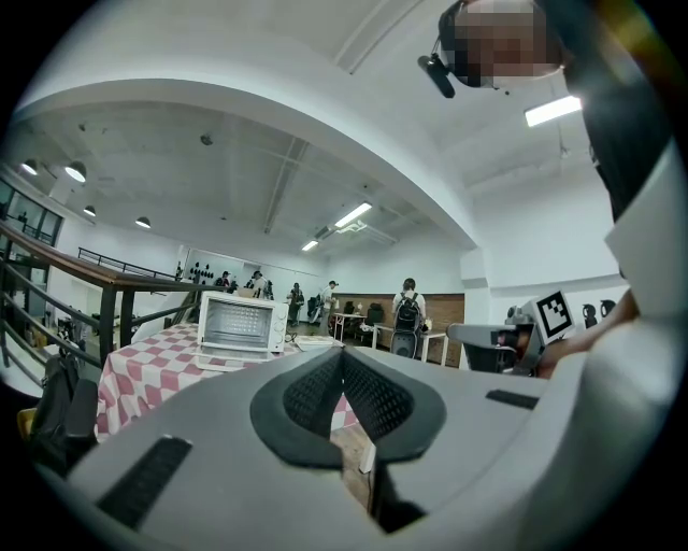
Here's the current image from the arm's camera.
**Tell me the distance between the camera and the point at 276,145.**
7.7 feet

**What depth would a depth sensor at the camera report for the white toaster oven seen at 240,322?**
2.9 feet

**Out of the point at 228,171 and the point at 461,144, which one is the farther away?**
the point at 228,171

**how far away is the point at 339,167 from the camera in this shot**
9.0 feet

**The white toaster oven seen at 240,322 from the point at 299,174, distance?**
10.3 feet

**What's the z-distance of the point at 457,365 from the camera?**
7.4 feet

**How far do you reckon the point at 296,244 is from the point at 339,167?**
13.1 feet

